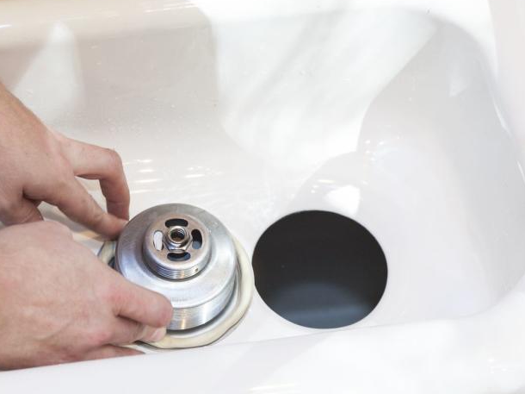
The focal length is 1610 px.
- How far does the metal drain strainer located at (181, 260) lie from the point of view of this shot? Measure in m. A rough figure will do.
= 1.2
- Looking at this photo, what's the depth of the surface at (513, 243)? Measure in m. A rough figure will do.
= 1.2
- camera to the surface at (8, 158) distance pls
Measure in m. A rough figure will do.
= 1.2
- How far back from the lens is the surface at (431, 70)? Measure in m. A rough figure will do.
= 1.2
